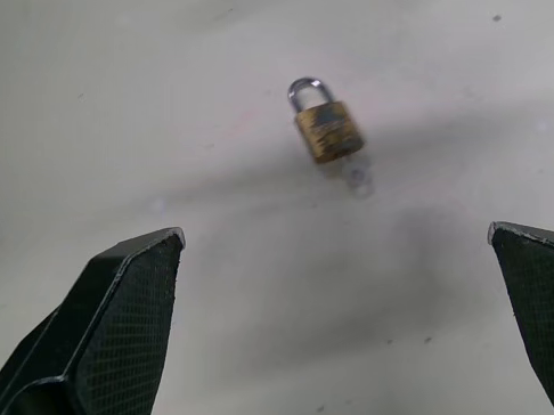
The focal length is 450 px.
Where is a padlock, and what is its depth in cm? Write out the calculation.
Pixel: (330, 131)
Opposite edges: (300, 129), (345, 106)
Apparent size = √((345 − 300)² + (129 − 106)²) = 51 px
Real size ≈ 2.2 cm
Depth = focal length × real size / apparent size = 450 × 2.2 / 51 = 19.4 cm
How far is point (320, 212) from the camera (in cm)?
18.2
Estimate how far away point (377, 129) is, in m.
0.200
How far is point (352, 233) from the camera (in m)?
0.179
